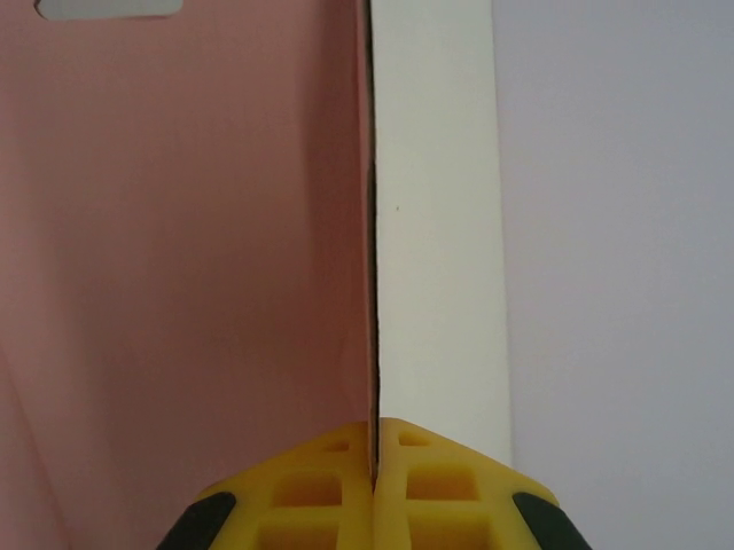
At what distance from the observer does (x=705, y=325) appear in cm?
38.8

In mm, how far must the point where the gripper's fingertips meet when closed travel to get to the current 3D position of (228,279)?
115

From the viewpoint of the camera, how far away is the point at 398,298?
30.9 centimetres

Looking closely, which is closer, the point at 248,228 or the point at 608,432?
the point at 248,228

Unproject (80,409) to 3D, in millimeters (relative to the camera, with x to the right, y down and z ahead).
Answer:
(-101, 47, 155)

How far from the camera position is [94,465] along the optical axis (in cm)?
15.7

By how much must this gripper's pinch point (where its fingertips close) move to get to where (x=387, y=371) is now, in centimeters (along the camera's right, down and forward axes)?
(1.1, 2.9, 20.5)

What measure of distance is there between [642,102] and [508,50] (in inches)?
5.18

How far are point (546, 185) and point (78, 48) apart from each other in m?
0.398

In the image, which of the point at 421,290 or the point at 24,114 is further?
the point at 421,290

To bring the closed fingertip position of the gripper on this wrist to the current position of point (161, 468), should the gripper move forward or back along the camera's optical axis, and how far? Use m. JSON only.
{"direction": "forward", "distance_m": 0.076}

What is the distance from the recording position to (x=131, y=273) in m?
0.164

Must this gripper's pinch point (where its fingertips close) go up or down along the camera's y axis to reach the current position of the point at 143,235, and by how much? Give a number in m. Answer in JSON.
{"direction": "up", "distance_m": 0.050}

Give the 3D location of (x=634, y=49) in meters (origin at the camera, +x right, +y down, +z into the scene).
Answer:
(0.224, -0.190, 0.374)

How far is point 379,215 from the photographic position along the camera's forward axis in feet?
0.939

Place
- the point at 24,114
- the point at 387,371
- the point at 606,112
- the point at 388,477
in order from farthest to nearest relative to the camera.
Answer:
the point at 606,112, the point at 387,371, the point at 24,114, the point at 388,477

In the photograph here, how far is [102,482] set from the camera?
0.159 meters

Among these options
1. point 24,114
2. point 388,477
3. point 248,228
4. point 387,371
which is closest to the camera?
point 388,477

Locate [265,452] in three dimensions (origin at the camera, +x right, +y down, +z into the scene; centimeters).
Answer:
(-4.6, 7.8, 19.6)

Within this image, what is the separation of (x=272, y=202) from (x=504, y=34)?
1.159ft

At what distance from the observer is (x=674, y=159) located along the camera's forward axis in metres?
0.376

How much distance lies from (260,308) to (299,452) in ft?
0.408

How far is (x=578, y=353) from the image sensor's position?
457 mm

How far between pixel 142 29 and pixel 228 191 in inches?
2.53

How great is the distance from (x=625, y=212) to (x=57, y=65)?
425mm

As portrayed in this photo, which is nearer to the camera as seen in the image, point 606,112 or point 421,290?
point 421,290

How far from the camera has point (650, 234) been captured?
1.302 feet
